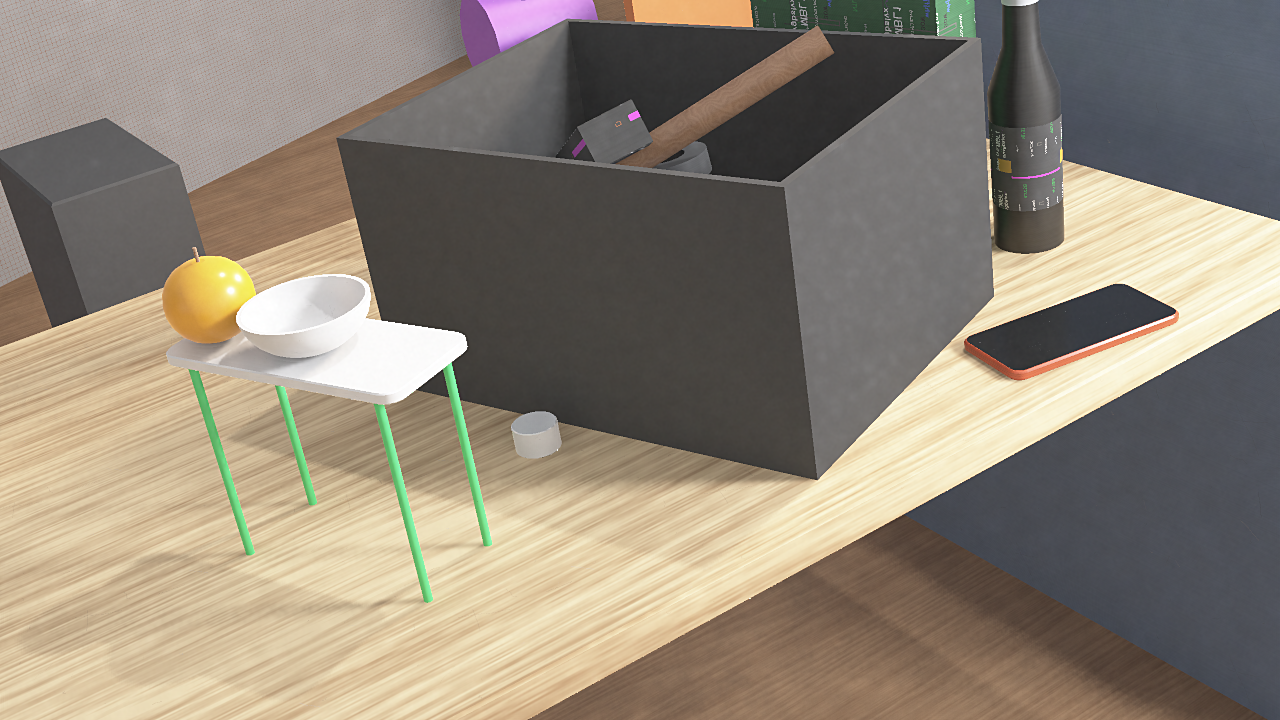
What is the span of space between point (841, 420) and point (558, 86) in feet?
1.557

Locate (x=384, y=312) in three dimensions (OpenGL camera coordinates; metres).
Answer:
(-0.207, 0.039, -1.308)

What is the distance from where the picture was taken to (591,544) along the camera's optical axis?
109.1 cm

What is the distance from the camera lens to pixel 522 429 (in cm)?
120.2

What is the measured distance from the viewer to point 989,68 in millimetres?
1745

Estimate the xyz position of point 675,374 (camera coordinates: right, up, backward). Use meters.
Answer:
(0.025, -0.010, -1.152)

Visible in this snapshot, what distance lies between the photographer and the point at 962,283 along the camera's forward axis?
1.271 metres

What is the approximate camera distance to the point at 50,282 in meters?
2.602

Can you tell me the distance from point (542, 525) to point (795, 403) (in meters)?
0.195

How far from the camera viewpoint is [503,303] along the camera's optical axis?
1.221 meters

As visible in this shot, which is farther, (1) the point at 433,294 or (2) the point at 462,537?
(1) the point at 433,294

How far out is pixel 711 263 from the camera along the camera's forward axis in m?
1.084

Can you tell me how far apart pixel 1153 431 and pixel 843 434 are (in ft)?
2.391

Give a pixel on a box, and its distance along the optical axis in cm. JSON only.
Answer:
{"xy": [608, 137], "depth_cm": 123.5}

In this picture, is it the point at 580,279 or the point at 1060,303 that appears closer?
the point at 580,279

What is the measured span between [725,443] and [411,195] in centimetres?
30.7

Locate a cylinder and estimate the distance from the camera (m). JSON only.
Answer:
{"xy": [536, 434], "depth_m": 1.194}

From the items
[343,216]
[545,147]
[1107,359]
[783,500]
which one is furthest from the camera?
[343,216]

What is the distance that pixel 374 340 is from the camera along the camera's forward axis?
1.044 metres
